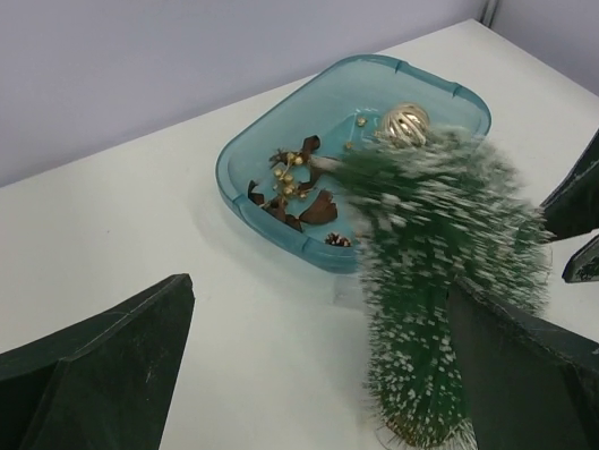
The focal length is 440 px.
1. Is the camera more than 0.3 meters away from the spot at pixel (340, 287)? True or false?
true
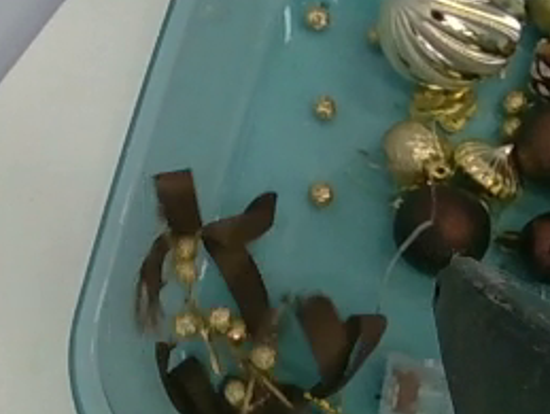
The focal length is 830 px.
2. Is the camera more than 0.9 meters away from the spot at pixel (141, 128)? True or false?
false
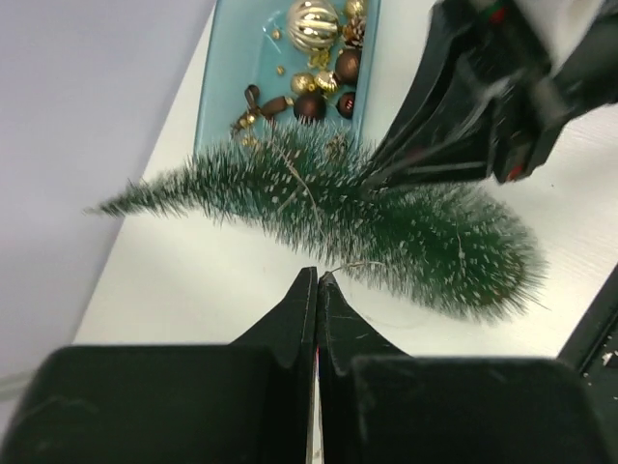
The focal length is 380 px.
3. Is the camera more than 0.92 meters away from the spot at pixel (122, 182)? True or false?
false
